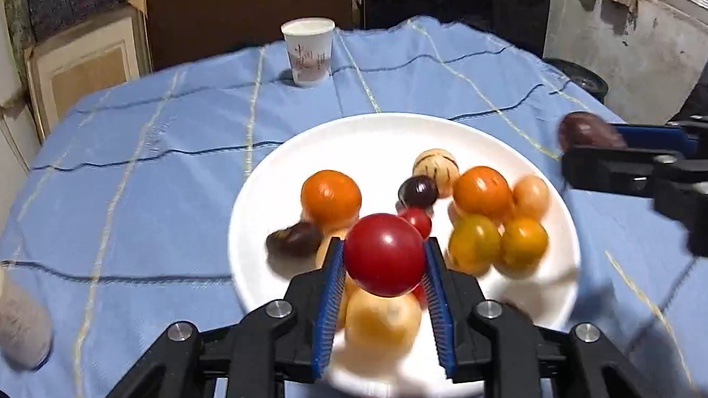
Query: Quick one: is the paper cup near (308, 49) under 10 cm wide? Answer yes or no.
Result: yes
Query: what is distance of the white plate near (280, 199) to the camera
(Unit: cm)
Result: approximately 25.1 cm
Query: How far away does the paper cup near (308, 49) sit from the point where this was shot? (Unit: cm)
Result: approximately 40.4 cm
